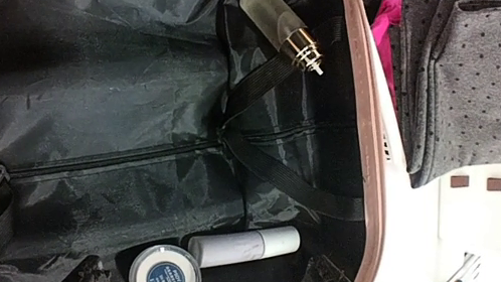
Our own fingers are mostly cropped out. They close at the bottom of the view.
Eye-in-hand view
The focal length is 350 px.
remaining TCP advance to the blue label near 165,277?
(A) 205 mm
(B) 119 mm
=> (B)
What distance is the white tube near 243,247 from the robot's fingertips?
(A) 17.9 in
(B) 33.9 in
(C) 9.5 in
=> (C)
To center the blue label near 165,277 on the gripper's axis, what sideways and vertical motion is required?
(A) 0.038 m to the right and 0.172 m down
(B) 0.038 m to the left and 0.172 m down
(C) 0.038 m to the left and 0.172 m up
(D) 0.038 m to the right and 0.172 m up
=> (B)
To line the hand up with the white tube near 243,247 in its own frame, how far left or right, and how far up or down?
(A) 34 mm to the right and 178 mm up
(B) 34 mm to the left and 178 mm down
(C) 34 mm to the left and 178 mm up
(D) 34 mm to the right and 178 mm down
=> (D)
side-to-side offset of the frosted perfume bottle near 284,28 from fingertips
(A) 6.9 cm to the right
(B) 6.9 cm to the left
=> (A)
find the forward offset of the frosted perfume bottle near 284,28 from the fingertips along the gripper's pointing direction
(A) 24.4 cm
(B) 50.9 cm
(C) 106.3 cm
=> (A)
